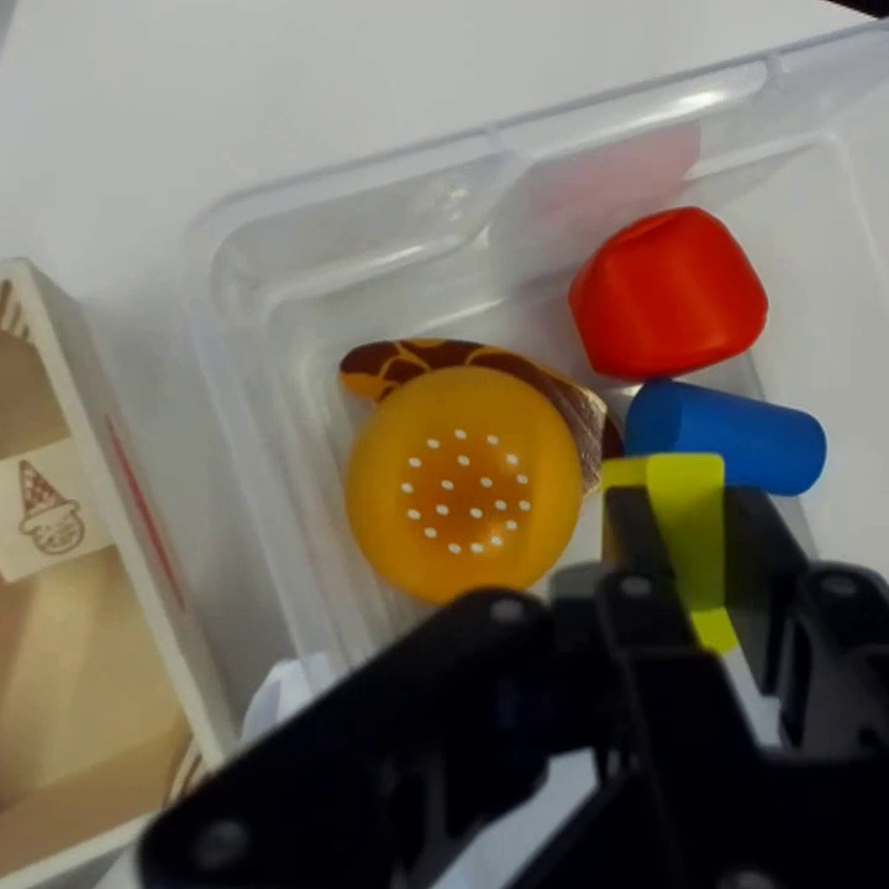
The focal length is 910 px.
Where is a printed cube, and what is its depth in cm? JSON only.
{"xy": [40, 510], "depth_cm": 22.9}
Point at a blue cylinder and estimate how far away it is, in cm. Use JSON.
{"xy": [731, 434], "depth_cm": 28.2}
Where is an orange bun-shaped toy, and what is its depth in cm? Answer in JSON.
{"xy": [464, 482], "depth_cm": 25.8}
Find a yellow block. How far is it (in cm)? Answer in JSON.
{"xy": [689, 514], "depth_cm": 16.5}
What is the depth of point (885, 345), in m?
0.304
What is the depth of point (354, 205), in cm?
17.9
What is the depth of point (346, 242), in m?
0.198
